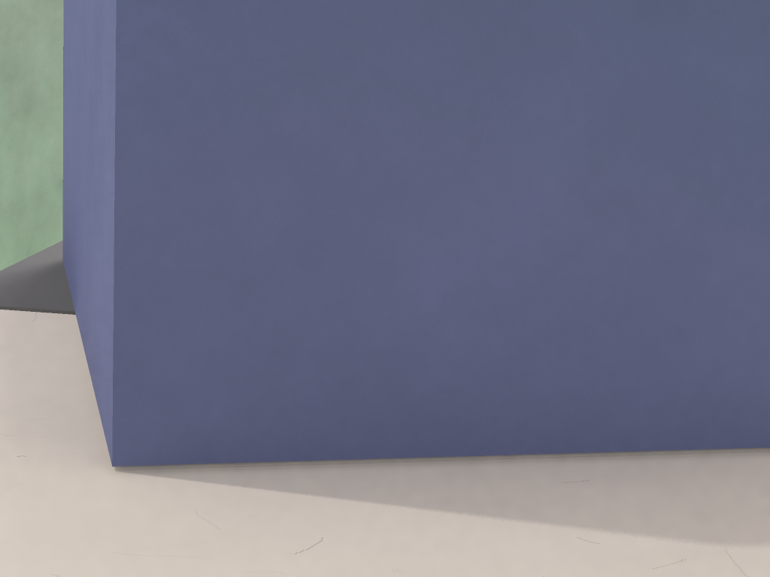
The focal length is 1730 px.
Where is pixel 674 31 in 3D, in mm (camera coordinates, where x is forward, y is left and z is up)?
(596, -100, 89)

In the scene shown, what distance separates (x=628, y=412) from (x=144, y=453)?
17.3 centimetres

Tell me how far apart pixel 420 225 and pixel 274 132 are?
60 mm

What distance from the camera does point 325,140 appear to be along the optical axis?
576mm

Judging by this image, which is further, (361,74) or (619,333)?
(619,333)

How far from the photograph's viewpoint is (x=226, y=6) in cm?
56.0

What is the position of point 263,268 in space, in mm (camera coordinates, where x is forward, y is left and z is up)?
(580, 41, 7)

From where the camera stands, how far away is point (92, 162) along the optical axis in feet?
2.234

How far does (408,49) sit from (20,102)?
861 millimetres

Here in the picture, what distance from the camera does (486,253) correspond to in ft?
1.957

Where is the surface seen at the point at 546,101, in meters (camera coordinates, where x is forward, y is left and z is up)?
(0.590, -0.055, 0.064)

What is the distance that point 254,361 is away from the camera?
586 millimetres

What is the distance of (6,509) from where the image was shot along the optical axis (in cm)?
53.9

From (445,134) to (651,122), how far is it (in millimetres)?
74

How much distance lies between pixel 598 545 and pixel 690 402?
0.373 ft

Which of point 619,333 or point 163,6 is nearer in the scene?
point 163,6

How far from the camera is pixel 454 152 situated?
23.10 inches

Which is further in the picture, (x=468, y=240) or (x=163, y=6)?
(x=468, y=240)

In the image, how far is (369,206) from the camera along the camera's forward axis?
0.584 metres

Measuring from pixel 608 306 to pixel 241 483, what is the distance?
0.473 ft

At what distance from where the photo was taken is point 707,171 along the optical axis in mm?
609
